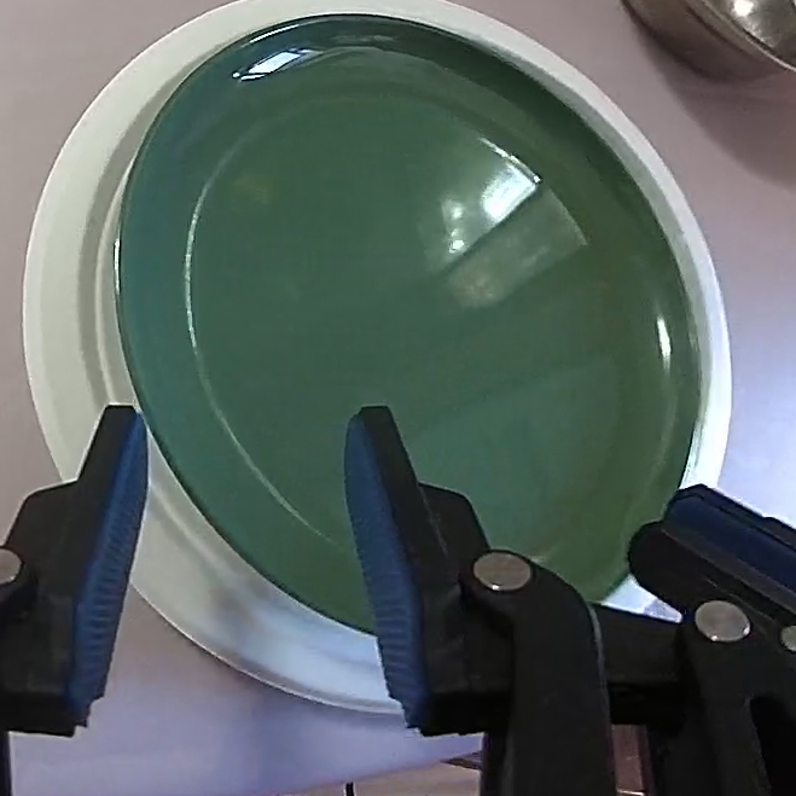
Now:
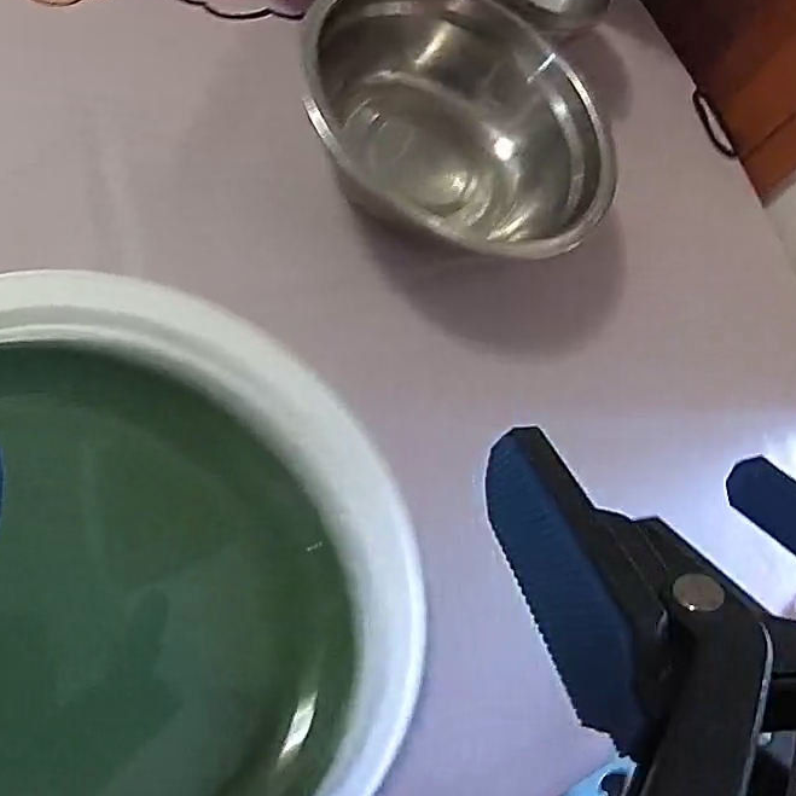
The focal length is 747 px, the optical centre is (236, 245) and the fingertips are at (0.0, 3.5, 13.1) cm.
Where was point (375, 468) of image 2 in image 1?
[689, 214]
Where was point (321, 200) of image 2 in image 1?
[612, 10]
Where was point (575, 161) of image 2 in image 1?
out of view
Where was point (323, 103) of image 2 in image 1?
out of view
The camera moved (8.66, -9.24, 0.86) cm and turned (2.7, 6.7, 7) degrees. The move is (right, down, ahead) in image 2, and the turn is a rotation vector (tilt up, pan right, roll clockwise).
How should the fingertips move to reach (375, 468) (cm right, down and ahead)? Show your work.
Match in image 1: (689, 214)
Lens distortion: too large to triangulate
Depth ≈ 24.3 cm
Right of the camera ≈ 4.7 cm
Down from the camera ≈ 7.6 cm
Offset = (right, down, depth) − fingertips = (4.7, 7.6, 24.3) − (0.0, 3.5, 13.1) = (4.7, 4.1, 11.2) cm
Between the fingers? no
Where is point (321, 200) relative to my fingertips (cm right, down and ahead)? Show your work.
Match in image 1: (612, 10)
Lens distortion: too large to triangulate
Depth ≈ 31.5 cm
Right of the camera = (x − centre x) × depth / focal length = (321 − 236) × 31.5 / 747 = 3.6 cm
Down from the camera = (y − centre y) × depth / focal length = (200 − 245) × 31.5 / 747 = -1.9 cm
Offset = (right, down, depth) − fingertips = (3.6, -1.9, 31.5) − (0.0, 3.5, 13.1) = (3.6, -5.4, 18.4) cm
Between the fingers? no
